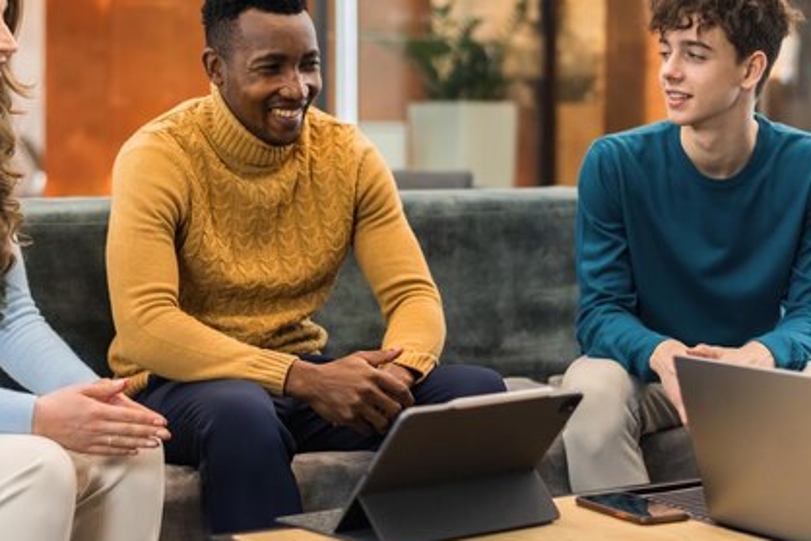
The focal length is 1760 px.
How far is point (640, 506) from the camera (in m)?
2.219
